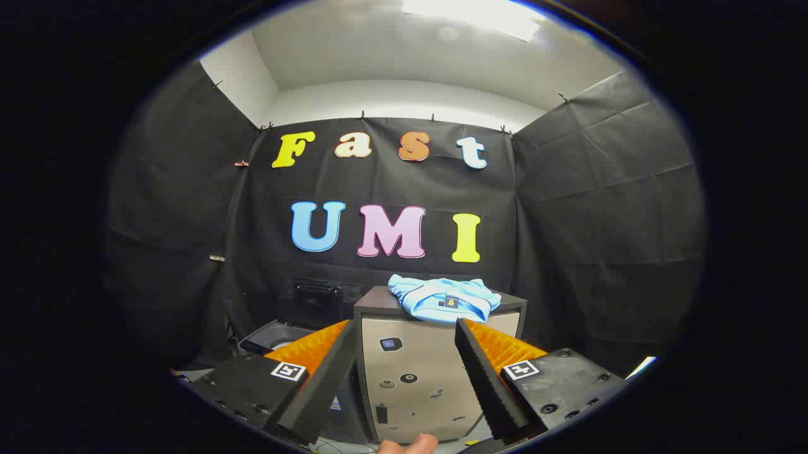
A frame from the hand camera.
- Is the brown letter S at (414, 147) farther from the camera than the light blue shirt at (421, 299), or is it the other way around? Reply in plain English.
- Comparing the light blue shirt at (421, 299) and the brown letter S at (414, 147), the more distant object is the brown letter S.
